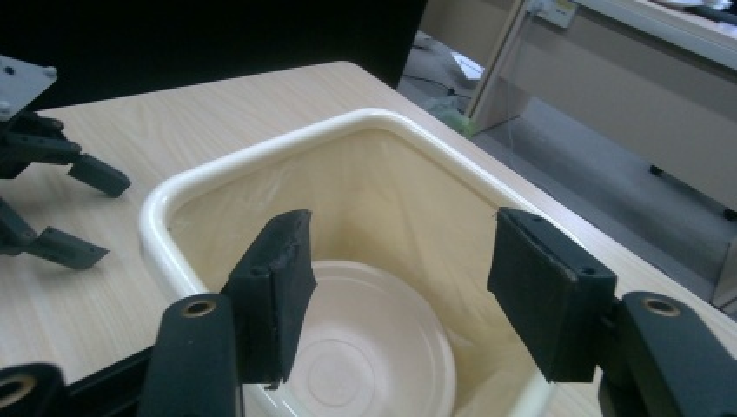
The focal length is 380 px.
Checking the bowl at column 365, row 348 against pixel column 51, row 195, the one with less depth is the bowl at column 365, row 348.
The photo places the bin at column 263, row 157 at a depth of 17.7 cm.
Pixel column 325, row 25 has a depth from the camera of 105.5 cm.
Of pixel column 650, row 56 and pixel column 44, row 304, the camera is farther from pixel column 650, row 56.
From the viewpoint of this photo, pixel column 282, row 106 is 47.8 cm away.
